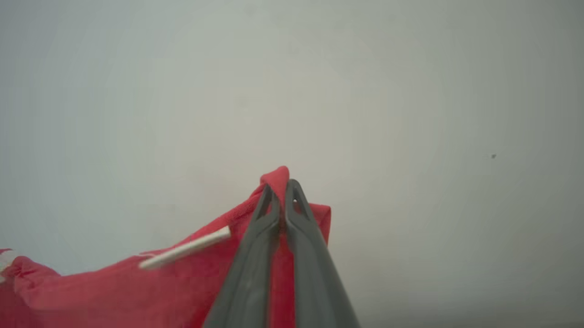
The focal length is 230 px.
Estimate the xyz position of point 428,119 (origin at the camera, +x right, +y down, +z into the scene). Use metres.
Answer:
(0.197, -0.091, 0.324)

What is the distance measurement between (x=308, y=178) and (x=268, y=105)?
15.6 centimetres

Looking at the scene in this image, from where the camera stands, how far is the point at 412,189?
35.1cm

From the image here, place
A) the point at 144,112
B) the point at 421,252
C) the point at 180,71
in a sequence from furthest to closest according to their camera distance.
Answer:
1. the point at 144,112
2. the point at 180,71
3. the point at 421,252

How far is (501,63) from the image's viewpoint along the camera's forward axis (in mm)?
331

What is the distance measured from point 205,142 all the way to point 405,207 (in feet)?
1.353

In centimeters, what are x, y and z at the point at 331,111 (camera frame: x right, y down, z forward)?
(6.2, -11.3, 36.3)

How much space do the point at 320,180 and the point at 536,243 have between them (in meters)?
0.344

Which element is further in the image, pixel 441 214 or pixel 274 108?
pixel 274 108

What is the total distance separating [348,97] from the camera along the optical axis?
0.370m

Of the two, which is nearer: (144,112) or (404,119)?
(404,119)

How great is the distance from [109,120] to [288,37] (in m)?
0.482

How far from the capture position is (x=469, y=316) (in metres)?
0.381

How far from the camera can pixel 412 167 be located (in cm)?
34.3

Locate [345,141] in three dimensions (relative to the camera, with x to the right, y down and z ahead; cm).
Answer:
(8.2, -6.4, 35.9)

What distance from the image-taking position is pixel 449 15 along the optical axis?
33.4 centimetres

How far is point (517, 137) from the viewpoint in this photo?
30.0 centimetres

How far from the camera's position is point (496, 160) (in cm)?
31.2

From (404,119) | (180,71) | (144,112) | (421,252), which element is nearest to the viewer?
(404,119)

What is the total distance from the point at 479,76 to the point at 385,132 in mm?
174

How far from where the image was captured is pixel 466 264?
0.359 meters

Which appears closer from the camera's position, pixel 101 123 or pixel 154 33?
pixel 154 33

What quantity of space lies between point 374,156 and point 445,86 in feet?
0.522
